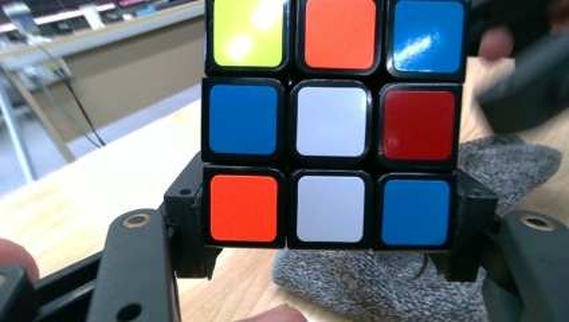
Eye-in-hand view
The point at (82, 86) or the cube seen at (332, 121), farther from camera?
Probably the point at (82, 86).
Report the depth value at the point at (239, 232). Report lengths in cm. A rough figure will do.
Approximately 8cm.
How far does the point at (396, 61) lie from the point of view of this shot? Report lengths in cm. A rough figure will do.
It's about 7cm away.
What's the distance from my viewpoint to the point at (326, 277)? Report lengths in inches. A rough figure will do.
The depth is 6in.
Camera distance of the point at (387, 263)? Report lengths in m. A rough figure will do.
0.15m, roughly.
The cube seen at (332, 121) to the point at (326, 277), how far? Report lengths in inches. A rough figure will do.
About 5in.
